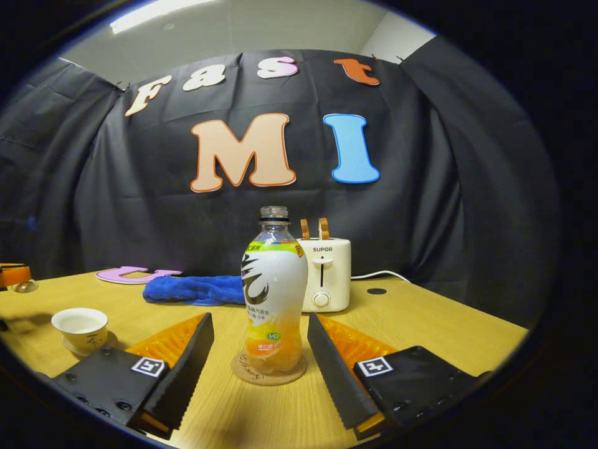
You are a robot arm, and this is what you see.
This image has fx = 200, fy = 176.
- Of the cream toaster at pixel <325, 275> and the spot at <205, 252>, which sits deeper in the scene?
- the spot at <205, 252>
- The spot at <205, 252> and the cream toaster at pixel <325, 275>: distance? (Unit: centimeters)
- 52.9 cm
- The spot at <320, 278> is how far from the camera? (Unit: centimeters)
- 38.9 cm
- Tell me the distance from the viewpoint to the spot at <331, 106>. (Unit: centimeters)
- 67.0 cm
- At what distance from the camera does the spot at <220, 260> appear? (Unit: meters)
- 0.713 m
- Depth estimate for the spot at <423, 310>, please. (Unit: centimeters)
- 35.5 cm
